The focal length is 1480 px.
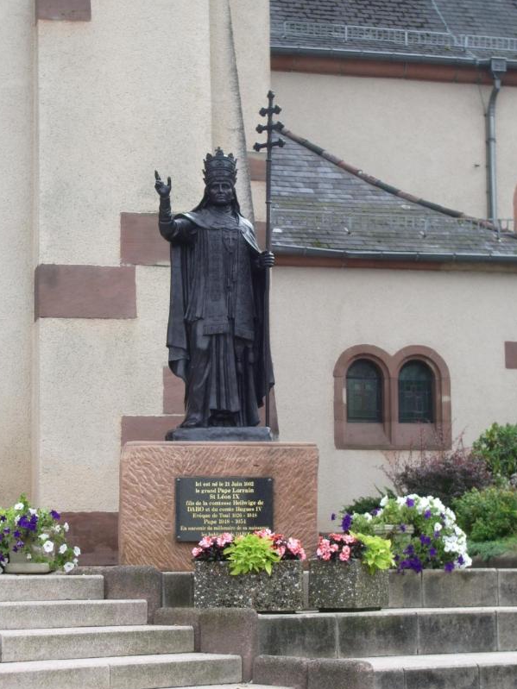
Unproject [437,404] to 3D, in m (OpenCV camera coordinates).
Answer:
(2.49, 0.83, 20.53)

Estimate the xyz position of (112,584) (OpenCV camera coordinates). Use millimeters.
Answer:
(-1091, 1795, 11031)

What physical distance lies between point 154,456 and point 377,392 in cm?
926

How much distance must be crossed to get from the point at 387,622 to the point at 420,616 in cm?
31

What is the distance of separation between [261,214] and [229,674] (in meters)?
8.51

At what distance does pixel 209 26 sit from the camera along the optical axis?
627 inches

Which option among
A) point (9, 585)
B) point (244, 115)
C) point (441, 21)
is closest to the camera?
point (9, 585)

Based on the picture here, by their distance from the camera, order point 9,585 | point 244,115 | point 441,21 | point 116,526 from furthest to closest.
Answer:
point 441,21, point 244,115, point 116,526, point 9,585

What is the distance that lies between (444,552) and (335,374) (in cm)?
852

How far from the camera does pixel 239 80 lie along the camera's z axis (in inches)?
734

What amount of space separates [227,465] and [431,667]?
9.61 ft

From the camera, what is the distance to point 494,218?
77.1ft

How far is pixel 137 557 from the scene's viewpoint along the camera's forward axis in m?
11.7

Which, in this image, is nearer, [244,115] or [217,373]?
[217,373]

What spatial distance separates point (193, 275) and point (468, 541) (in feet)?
14.6

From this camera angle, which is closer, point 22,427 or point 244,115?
point 22,427

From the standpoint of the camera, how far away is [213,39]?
53.1ft

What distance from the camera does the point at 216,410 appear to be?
12.1 meters

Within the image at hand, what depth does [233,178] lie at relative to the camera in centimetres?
1240

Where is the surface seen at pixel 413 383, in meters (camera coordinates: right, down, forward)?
(2.18, 0.54, 20.66)

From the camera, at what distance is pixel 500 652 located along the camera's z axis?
10.6m

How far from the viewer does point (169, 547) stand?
38.4ft

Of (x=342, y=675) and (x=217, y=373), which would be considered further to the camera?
(x=217, y=373)
